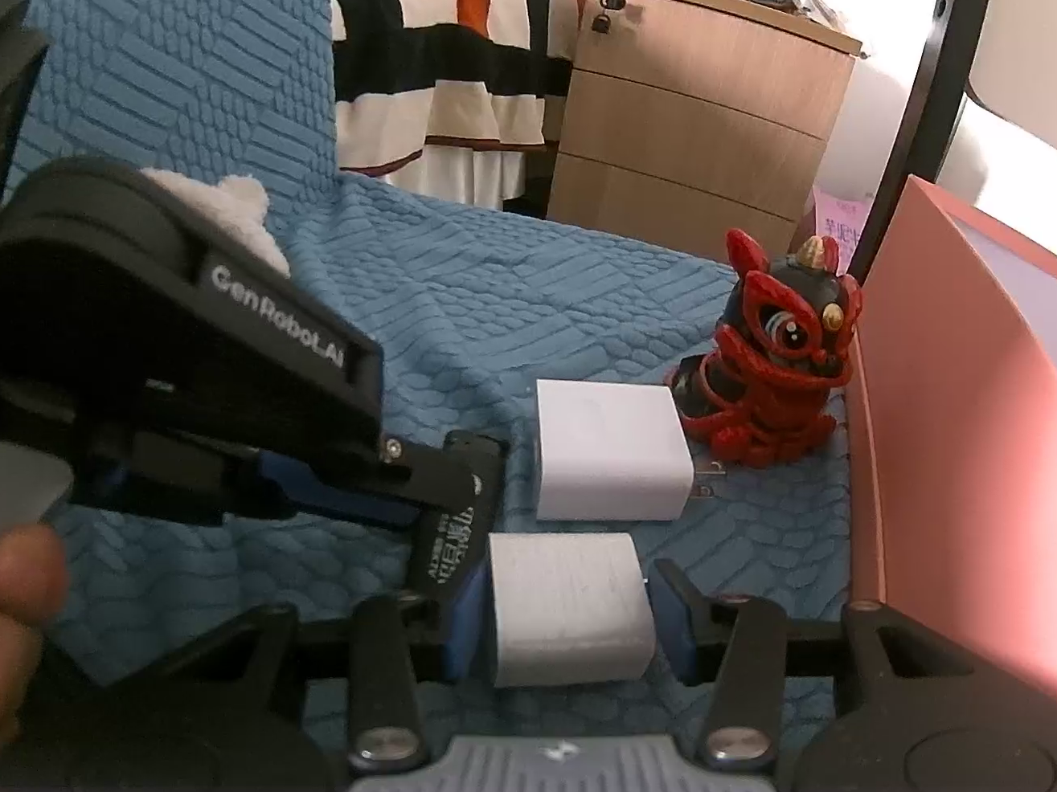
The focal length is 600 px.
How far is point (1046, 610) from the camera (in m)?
0.089
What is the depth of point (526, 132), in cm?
79.2
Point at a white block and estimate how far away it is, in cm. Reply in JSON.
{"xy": [615, 456], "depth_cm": 19.7}
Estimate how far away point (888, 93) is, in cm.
97.2
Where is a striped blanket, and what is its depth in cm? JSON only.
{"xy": [449, 54], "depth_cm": 56.7}
